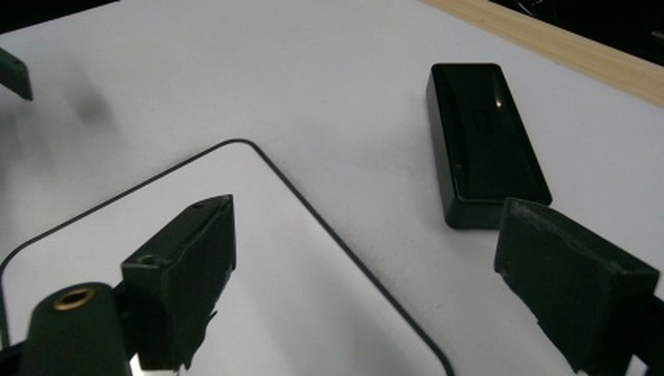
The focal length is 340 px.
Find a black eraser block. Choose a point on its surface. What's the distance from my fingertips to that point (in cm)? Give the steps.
Where the fingertips would meet: pixel (358, 207), depth ≈ 11.2 cm
Black eraser block: pixel (487, 166), depth ≈ 18.4 cm
Ahead = object depth - fingertip depth = 18.4 - 11.2 = 7.2 cm
Right of the fingertips ≈ 7.6 cm
Down from the fingertips ≈ -1.8 cm
Straight-line distance = √(ahead² + right² + down²) = √(7.2² + 7.6² + (-1.8)²) = 10.6 cm
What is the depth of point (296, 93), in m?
0.28
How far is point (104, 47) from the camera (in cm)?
34.4
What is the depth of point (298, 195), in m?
0.21
